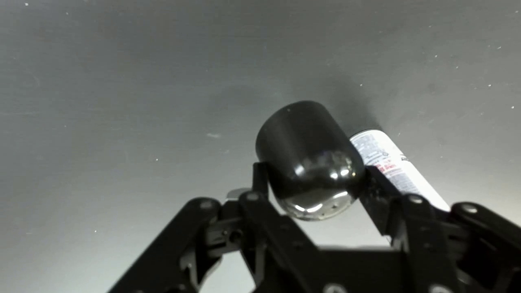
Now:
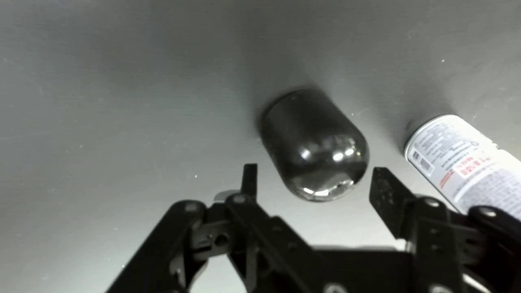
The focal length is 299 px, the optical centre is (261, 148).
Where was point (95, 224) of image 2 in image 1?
[72, 188]
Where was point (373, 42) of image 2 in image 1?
[300, 65]
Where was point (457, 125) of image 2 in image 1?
[378, 138]
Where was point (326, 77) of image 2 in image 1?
[263, 89]
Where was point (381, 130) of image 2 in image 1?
hidden
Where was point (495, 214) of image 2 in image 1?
on the gripper
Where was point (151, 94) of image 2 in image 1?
[122, 88]
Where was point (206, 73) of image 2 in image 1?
[166, 77]
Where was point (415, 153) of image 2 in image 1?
hidden
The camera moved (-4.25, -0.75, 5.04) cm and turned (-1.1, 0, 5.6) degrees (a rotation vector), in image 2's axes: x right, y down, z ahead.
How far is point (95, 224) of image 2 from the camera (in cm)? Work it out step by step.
Match in image 1: (72, 188)
Lens distortion: small
Corrected for the turn = (72, 188) rotated by (1.1, 0, -5.6) degrees = (77, 200)
Shift in y = 200 - 224 = -24 px
Pixels from centre = 200 - 148 = 52 px
Depth = (focal length * move down - pixels from centre * move ahead) / shift = (299 * (-0.75) - 52 * 5.04) / (-24) = (-224.25 - 262.08) / (-24) = -486.33 / (-24) = 20.3 cm
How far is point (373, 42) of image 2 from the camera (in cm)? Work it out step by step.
Match in image 1: (300, 65)
Lens distortion: small
Corrected for the turn = (300, 65) rotated by (1.1, 0, -5.6) degrees = (292, 55)
Shift in x = 292 - 373 = -81 px
Pixels from centre = 292 - 261 = 31 px
Depth = (focal length * move right - pixels from centre * move ahead) / shift = (299 * (-4.25) - 31 * 5.04) / (-81) = (-1270.75 - 156.24) / (-81) = -1426.99 / (-81) = 17.6 cm
